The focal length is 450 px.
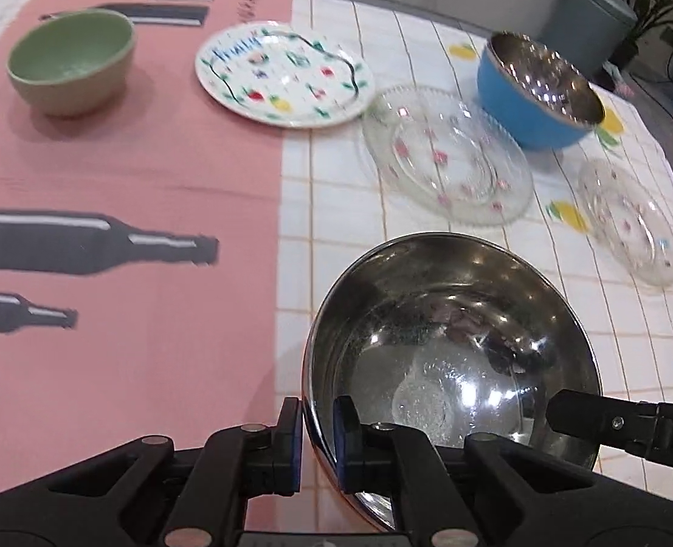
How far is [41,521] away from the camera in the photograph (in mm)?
53

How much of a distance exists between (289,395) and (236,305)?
0.057 m

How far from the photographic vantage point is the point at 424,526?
0.062m

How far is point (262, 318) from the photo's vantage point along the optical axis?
0.803ft

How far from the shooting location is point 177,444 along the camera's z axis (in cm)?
20.0

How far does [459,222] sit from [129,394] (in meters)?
0.244

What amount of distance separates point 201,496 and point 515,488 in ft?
0.182

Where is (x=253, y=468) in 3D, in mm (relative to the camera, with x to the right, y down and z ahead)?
(-18, 42, 91)

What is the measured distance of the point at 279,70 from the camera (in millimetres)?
346

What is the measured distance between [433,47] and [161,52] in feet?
0.930

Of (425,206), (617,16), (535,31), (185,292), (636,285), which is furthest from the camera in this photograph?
(535,31)

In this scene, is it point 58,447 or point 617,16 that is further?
point 617,16

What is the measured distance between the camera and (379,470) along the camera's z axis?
9.6cm

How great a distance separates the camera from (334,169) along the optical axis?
313 mm

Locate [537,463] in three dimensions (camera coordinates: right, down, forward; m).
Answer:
(0.042, 0.039, 0.082)

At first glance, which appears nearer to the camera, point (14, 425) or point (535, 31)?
point (14, 425)

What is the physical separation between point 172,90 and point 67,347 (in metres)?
0.210

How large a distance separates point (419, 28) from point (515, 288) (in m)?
0.394

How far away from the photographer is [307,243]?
27.7 centimetres

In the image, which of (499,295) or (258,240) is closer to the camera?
(499,295)

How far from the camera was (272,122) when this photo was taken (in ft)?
1.002

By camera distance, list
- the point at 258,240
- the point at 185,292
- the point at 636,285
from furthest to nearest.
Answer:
the point at 636,285, the point at 258,240, the point at 185,292

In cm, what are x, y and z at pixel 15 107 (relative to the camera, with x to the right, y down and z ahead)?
(-24.7, -13.4, 27.2)
